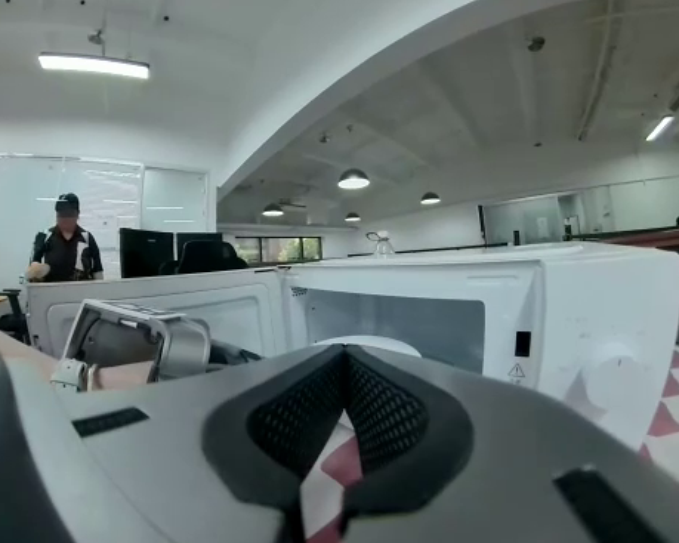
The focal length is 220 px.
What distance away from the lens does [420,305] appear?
48.3 centimetres

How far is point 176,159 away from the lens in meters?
2.530

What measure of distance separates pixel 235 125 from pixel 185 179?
1.071 meters

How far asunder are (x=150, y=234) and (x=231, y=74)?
271.8 centimetres

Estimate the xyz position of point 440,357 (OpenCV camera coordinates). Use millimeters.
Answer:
(212, 188, 445)

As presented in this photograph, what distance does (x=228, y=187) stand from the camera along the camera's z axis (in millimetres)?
2997

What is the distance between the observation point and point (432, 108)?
9.608 ft

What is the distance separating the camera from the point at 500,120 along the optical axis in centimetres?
294.5

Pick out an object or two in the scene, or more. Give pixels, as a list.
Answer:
- plate (375,345)

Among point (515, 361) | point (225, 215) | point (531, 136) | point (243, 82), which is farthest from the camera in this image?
point (225, 215)

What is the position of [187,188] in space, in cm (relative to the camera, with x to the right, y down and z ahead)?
(-220.8, -112.6, 272.5)

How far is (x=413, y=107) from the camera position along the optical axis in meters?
2.941

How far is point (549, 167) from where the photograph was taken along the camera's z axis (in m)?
3.285

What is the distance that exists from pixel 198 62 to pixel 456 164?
18.434ft

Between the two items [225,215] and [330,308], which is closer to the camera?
[330,308]

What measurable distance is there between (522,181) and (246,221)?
6.628m

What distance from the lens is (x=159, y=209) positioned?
8.233 ft

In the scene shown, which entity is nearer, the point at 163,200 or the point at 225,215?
the point at 163,200
